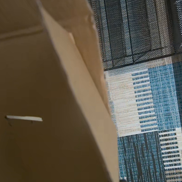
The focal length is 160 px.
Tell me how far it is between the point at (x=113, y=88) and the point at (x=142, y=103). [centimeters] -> Approximately 11.8 centimeters
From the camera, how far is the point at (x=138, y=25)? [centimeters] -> Approximately 54.7 centimeters
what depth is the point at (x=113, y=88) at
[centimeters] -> Approximately 58.3 centimeters
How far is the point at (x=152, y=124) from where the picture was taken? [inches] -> Approximately 21.2 inches
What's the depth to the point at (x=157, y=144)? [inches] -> Approximately 20.9 inches
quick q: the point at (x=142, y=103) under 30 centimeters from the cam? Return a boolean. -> False
